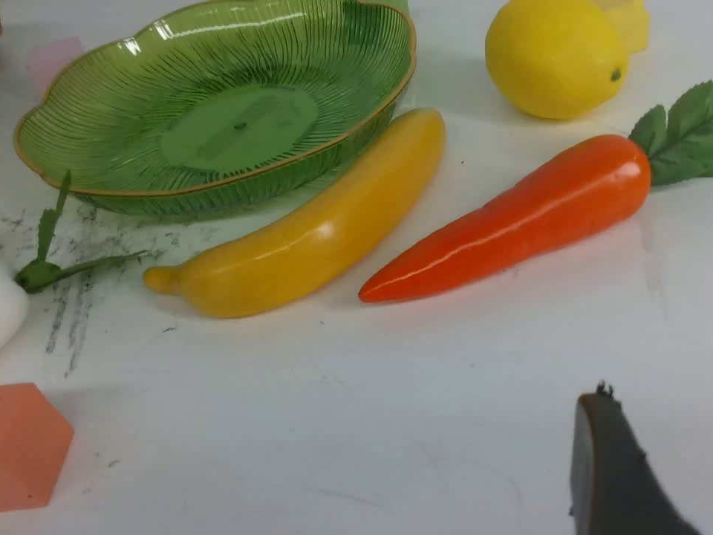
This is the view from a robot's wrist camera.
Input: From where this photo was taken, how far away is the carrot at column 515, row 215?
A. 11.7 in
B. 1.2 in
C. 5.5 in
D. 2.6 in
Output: A. 11.7 in
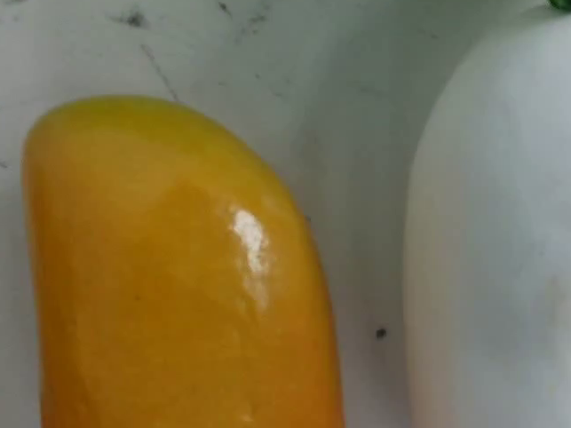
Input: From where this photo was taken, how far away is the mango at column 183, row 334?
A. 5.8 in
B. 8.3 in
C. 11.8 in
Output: A. 5.8 in
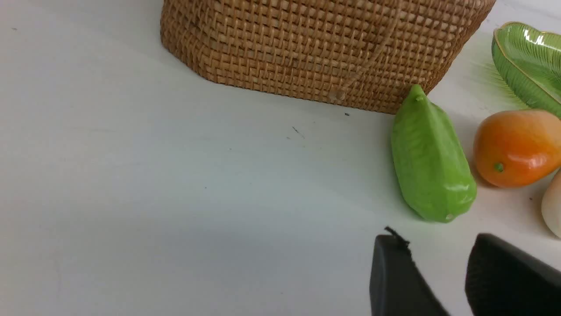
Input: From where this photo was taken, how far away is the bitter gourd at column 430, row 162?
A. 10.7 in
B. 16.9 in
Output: A. 10.7 in
